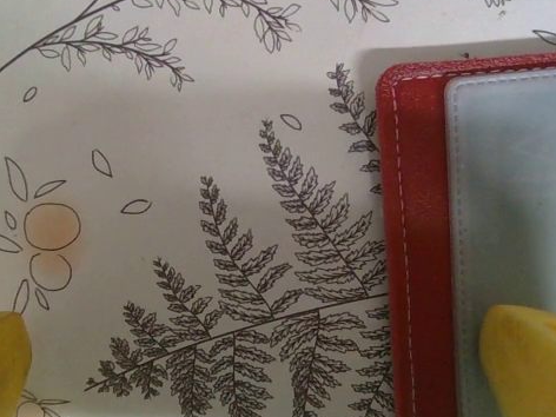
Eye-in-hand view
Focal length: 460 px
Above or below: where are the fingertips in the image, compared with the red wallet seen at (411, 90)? below
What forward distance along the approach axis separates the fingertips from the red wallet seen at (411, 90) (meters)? 0.021
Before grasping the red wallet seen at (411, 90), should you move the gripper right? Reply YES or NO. YES
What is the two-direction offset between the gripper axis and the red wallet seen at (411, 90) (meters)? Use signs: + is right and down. 0.032, -0.044
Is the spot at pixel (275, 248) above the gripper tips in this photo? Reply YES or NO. YES
